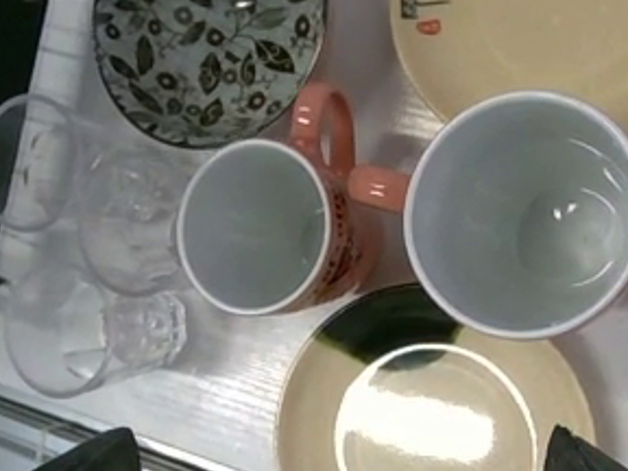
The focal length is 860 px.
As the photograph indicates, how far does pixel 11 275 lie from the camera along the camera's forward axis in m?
0.507

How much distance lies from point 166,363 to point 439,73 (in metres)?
0.205

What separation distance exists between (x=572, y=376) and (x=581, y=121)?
123mm

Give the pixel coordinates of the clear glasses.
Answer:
(62, 330)

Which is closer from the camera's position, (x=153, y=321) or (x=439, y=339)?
(x=439, y=339)

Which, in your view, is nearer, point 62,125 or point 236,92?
point 236,92

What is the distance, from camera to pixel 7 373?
19.94 inches

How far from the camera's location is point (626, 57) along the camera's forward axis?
368 mm

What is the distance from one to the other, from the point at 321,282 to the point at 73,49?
0.796 feet

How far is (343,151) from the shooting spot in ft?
1.243

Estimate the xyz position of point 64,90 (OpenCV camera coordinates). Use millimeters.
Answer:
(-139, -79, 500)

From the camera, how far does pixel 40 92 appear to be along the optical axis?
0.506 meters

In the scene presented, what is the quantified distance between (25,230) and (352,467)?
0.226m

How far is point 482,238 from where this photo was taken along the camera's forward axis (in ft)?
1.138

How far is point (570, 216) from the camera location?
373 mm

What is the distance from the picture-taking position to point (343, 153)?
1.242 feet

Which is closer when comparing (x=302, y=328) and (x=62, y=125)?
(x=302, y=328)

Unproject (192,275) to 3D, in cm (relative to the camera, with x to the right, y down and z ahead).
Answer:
(-4.9, 1.7, 35.1)
